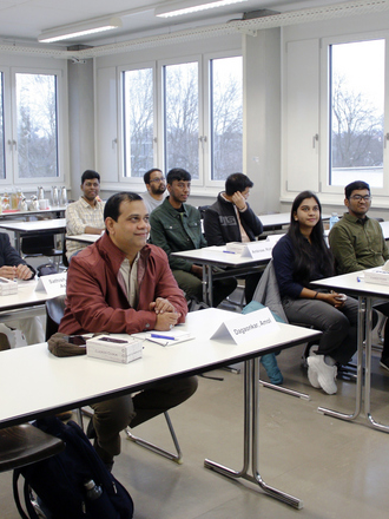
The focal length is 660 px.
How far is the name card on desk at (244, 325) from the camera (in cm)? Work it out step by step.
Edge pixels: (211, 339), (274, 317)
True size ≈ 26.5 cm
Apparent size = √((274 − 211)² + (339 − 317)²) = 67 px
Distance = focal length × true size ÷ apparent size = 660 × 26.5 ÷ 67 = 261.0 cm
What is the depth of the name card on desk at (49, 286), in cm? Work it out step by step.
Edge pixels: (36, 285), (66, 285)
True size ≈ 16.1 cm
Apparent size = 66 − 36 = 30 px
Distance = focal length × true size ÷ apparent size = 660 × 16.1 ÷ 30 = 354.2 cm
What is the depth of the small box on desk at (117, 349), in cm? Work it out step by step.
Edge pixels: (85, 348), (142, 348)
True size ≈ 19.7 cm
Apparent size = 142 − 85 = 57 px
Distance = focal length × true size ÷ apparent size = 660 × 19.7 ÷ 57 = 228.1 cm
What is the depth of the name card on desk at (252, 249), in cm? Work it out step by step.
Edge pixels: (224, 252), (272, 248)
True size ≈ 34.3 cm
Apparent size = √((272 − 224)² + (252 − 248)²) = 48 px
Distance = focal length × true size ÷ apparent size = 660 × 34.3 ÷ 48 = 471.6 cm
